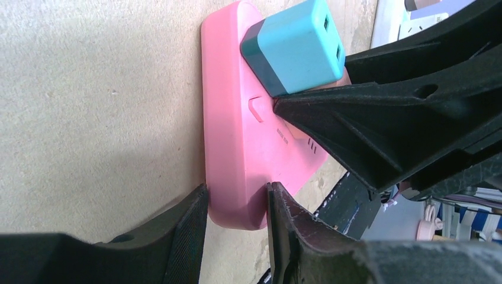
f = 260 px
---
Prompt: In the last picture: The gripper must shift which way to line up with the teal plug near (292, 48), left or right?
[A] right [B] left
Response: [A]

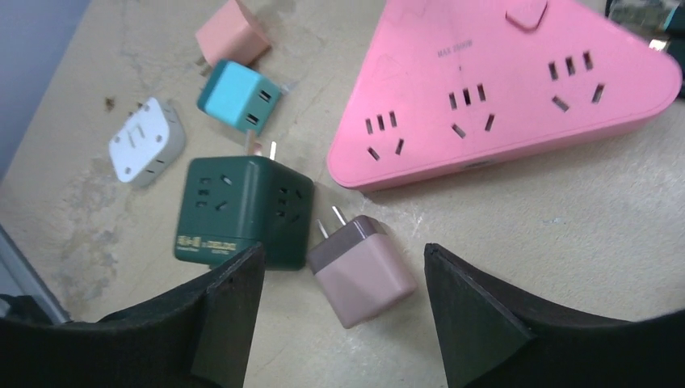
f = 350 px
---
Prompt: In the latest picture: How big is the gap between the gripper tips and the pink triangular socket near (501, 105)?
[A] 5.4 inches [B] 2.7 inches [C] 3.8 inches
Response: [C]

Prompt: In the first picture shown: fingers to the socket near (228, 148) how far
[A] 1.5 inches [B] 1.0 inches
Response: [B]

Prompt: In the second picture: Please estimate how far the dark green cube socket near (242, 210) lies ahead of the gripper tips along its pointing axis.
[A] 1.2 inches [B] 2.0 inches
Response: [A]

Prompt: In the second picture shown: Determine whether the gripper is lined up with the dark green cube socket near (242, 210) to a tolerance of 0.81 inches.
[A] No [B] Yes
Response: [A]

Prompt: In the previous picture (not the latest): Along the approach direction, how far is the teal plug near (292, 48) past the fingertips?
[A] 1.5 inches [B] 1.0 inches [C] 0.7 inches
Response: [A]

